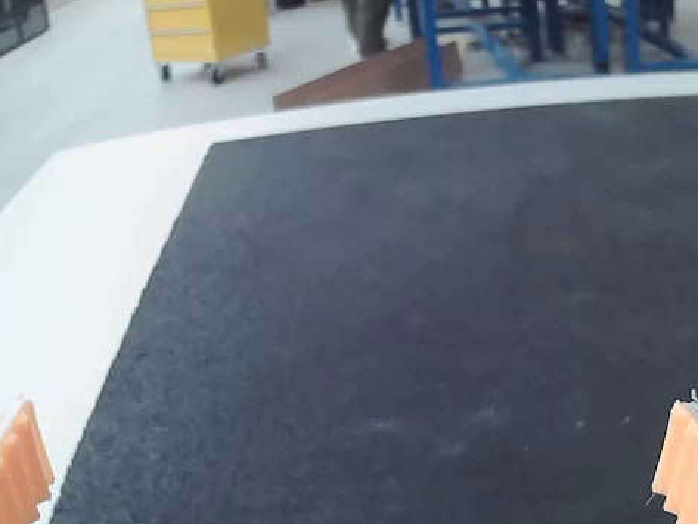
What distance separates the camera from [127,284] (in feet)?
2.170

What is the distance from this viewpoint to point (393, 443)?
0.425 m

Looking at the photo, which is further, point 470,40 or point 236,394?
point 470,40

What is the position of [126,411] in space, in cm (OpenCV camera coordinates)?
(-13.8, 9.2, 48.3)

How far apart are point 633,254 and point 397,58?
8.862 ft

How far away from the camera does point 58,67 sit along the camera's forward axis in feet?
21.175

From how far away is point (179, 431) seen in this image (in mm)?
457

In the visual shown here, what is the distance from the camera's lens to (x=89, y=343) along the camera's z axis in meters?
0.584

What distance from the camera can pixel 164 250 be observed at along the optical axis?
70.4cm

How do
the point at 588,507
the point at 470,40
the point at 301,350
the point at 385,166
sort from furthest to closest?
the point at 470,40 → the point at 385,166 → the point at 301,350 → the point at 588,507

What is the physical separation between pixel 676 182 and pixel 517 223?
0.171m

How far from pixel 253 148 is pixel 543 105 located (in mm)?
351

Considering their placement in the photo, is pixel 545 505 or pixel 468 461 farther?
pixel 468 461

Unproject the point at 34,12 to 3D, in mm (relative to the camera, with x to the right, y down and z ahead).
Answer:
(-3211, -2570, 7379)

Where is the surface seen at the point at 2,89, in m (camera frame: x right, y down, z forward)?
(-2.920, -1.474, 6.145)

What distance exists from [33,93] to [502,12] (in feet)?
11.454

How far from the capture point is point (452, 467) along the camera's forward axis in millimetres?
402

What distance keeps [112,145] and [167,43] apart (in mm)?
4146

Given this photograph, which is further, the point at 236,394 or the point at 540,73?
the point at 540,73

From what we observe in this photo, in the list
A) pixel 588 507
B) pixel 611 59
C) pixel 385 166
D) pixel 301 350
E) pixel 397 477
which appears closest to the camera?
pixel 588 507

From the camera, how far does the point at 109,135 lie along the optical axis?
409.8 cm

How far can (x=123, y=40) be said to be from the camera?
6994 millimetres

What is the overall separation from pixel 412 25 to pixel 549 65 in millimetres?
832
